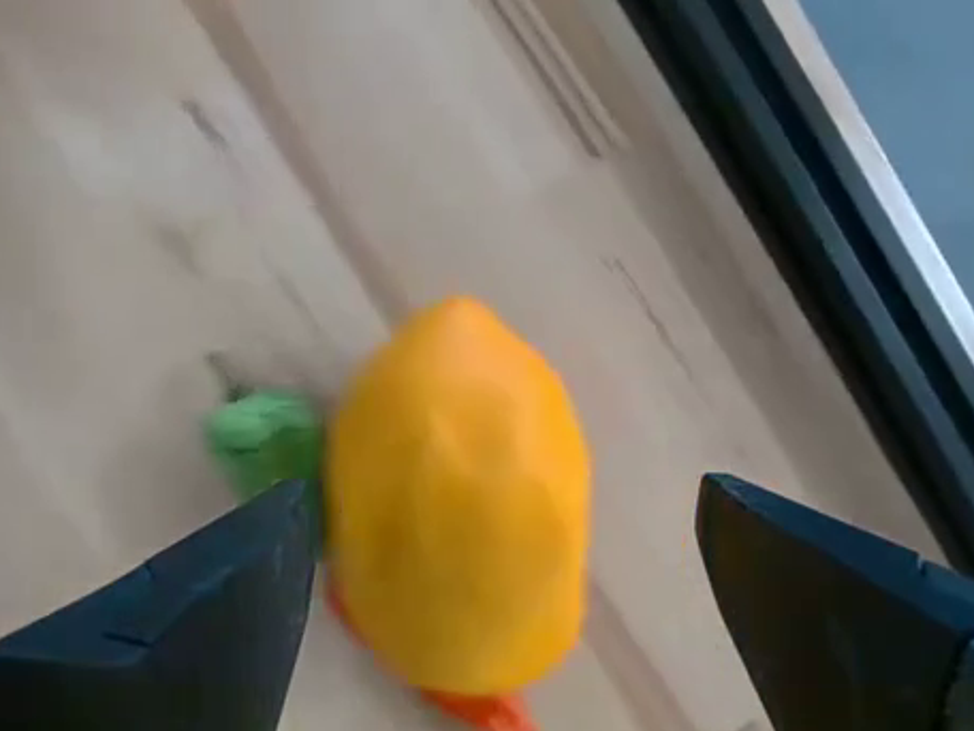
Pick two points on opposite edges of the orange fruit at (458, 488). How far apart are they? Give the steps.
Real size ≈ 7.8 cm
Endpoints: (458, 298), (458, 702)
Size in pixels = 702 − 298 = 404 px
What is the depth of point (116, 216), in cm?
16.1
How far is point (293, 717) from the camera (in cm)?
16.5
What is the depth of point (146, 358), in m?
0.162
